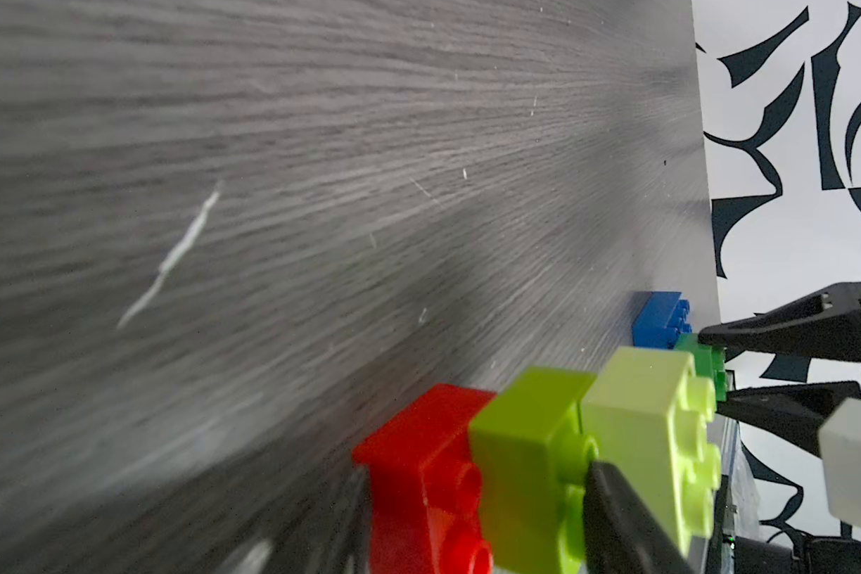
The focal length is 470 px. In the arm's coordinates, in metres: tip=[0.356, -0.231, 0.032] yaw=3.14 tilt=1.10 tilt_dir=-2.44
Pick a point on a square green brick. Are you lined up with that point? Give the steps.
Square green brick: pixel (534, 452)
Going straight down, the gripper lands at: (458, 499)
Error right in the image ≈ 0.000 m
Error up in the image ≈ 0.012 m
Image right, in the arm's axes = (cos(yaw), sin(yaw)) = (cos(3.14), sin(3.14)) = (-1.000, 0.002)
Image up, in the arm's axes = (-sin(yaw), cos(yaw)) = (-0.002, -1.000)
Move = error right × image right + error up × image up = 0.000 × (-1.000, 0.002) + 0.012 × (-0.002, -1.000) = (0.000, -0.012) m
Target = tip + move = (0.356, -0.231) + (0.000, -0.012) = (0.356, -0.243) m
Distance to move = √(0.000² + (-0.012)²) = 0.012 m
Lined up (within 0.02 m)? 0.012 < 0.02, so yes
